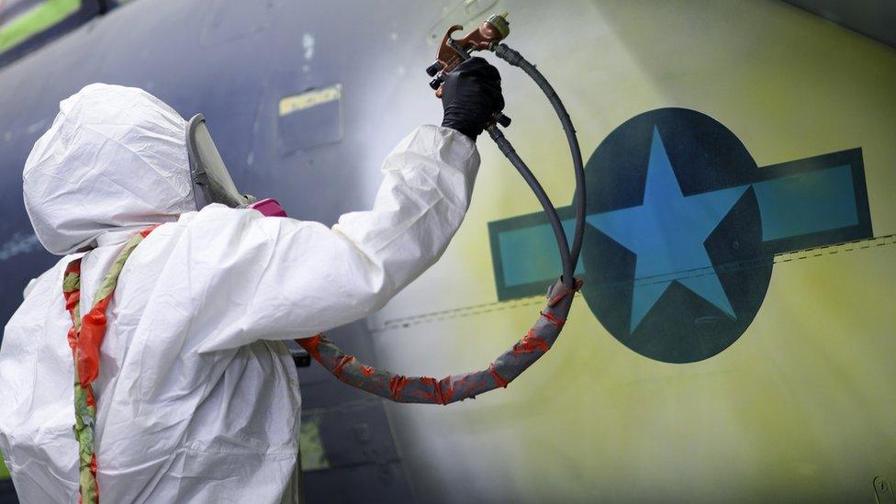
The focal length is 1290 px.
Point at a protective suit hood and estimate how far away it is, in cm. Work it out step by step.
Location: (107, 168)
Edges: (32, 225), (179, 115)
Apparent span = √((179 − 32)² + (225 − 115)²) = 184 px
Real span ≈ 29.4 cm
Distance = focal length × real span ÷ apparent span = 1290 × 29.4 ÷ 184 = 206.1 cm
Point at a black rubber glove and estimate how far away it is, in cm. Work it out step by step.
Location: (471, 96)
Edges: (461, 132), (481, 58)
Apparent span = √((481 − 461)² + (132 − 58)²) = 77 px
Real span ≈ 11.8 cm
Distance = focal length × real span ÷ apparent span = 1290 × 11.8 ÷ 77 = 197.7 cm
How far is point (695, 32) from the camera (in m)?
2.02
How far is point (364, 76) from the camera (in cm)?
230.9
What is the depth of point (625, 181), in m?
2.06
